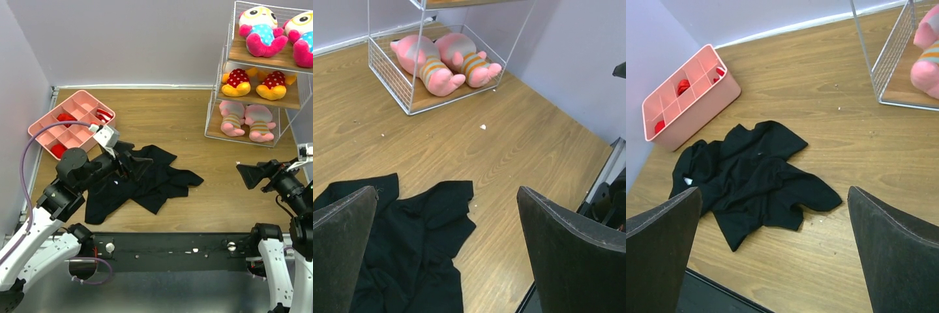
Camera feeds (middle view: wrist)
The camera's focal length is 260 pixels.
left or right of the jaws: the crumpled black garment at x=408, y=248
Answer in a sentence.
Answer: I'm going with left.
How far is the crumpled black garment at x=408, y=248 beyond where the jaws currently end, along the gripper axis? Tell me briefly.
Answer: Something like 62 mm.
